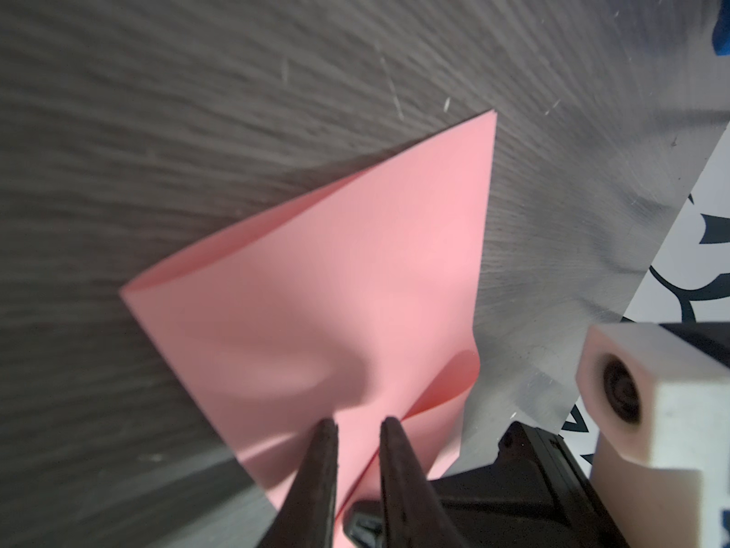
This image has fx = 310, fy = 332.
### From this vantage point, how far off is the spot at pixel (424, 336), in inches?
Estimated at 4.4 in.

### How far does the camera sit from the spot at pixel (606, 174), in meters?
0.176 m, roughly.

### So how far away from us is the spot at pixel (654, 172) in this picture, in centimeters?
Estimated at 26.0 cm.

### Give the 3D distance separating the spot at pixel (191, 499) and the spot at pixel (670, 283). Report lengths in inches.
My estimate is 27.5 in.

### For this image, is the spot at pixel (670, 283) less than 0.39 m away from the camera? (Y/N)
N

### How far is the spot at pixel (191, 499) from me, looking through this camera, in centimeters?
I'd say 7.4 cm.

